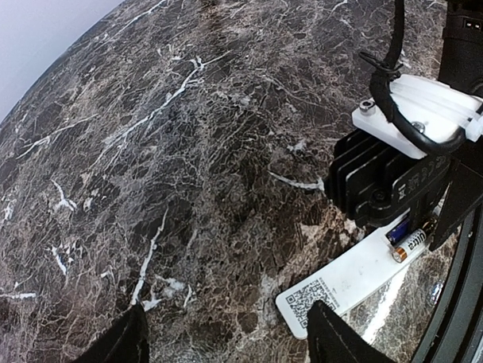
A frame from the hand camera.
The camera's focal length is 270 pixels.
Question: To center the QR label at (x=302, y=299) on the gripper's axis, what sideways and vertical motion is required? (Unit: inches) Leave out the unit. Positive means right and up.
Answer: 2, -2

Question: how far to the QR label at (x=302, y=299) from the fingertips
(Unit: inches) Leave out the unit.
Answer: 4

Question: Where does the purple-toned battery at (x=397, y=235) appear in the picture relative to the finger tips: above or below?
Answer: above

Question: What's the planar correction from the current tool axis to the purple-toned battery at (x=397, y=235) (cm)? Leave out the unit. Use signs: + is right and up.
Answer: 12, -2

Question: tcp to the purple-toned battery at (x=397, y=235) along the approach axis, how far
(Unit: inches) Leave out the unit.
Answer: 3

